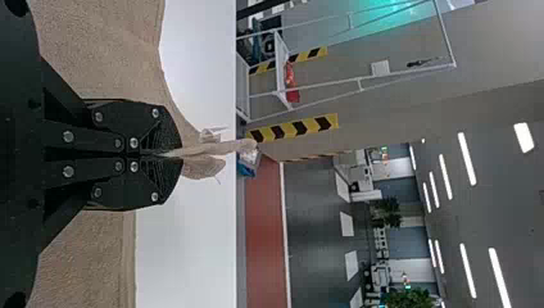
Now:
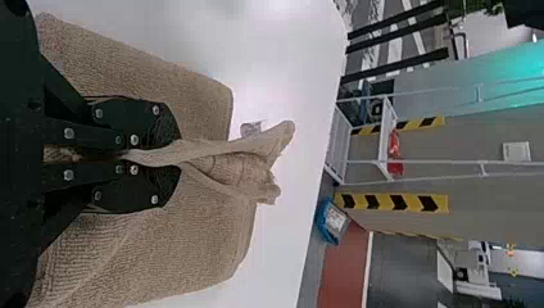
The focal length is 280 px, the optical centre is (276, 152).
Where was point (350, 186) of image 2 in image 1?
[257, 122]
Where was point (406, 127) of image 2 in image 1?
[297, 60]
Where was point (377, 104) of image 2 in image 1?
[269, 41]
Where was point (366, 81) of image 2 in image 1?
[255, 19]
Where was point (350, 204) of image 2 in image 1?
[259, 138]
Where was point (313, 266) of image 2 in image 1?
[236, 200]
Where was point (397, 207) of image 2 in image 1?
[299, 132]
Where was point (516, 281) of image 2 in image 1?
[390, 183]
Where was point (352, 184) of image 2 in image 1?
[257, 119]
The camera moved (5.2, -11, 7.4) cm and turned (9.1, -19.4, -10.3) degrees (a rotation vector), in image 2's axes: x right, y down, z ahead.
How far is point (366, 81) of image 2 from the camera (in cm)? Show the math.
In image 1: (255, 19)
Lens distortion: small
With the camera's turn undone = (255, 19) rotated by (-9.1, 19.4, 10.3) degrees = (370, 73)
Shift in y = 73 − 81 = -8 px, too small to triangulate
Estimated depth ≈ 260.1 cm
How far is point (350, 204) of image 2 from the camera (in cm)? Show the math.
In image 1: (259, 138)
Lens distortion: small
With the camera's turn undone = (259, 138) rotated by (-9.1, 19.4, 10.3) degrees = (355, 189)
Shift in y = 189 − 204 = -15 px
Pixels from centre = 189 − 152 = 37 px
Depth = (focal length × move down − pixels from centre × move ahead) ÷ shift = (280 × (-11) − 37 × 7.4) ÷ (-15) = (-3080 − 273.8) ÷ (-15) = -3353.8 ÷ (-15) = 223.6 cm
